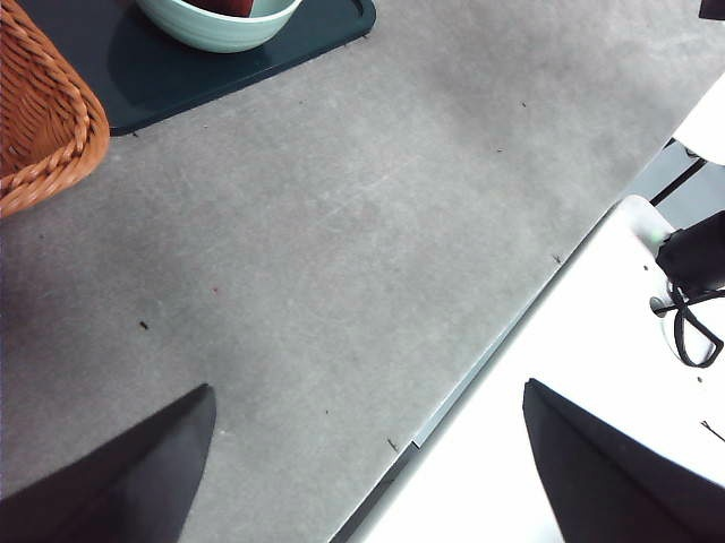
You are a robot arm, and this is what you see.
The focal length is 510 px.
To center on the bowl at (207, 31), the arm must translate left.
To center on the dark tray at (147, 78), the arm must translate left.
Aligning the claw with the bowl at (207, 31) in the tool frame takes 10 centimetres left and 10 centimetres up.
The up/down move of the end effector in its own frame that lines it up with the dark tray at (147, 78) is 7 centimetres up.
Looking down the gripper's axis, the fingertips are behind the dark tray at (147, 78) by 25 centimetres.
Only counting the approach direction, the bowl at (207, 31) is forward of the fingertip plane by 24 centimetres.
